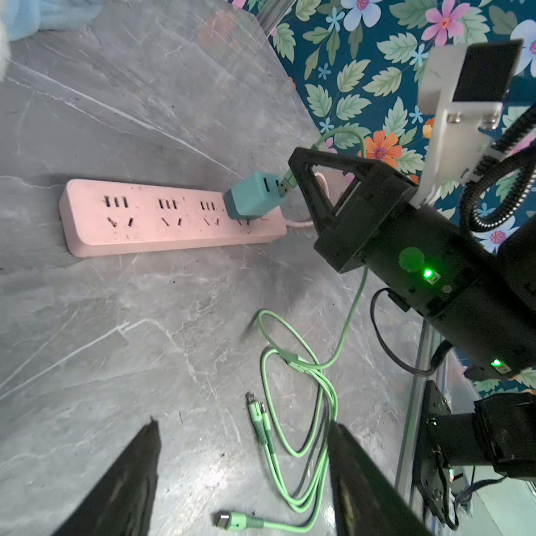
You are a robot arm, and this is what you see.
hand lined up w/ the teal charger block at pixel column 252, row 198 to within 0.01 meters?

no

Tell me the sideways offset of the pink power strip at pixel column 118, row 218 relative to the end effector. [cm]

9.1 centimeters left or so.

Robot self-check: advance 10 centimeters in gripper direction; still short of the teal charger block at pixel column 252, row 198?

yes

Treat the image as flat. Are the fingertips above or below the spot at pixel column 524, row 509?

In the image, the fingertips are above the spot at pixel column 524, row 509.

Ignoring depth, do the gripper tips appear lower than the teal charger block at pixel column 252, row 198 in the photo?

Yes.

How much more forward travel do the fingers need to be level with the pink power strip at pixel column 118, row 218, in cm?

It's 14.0 centimeters.

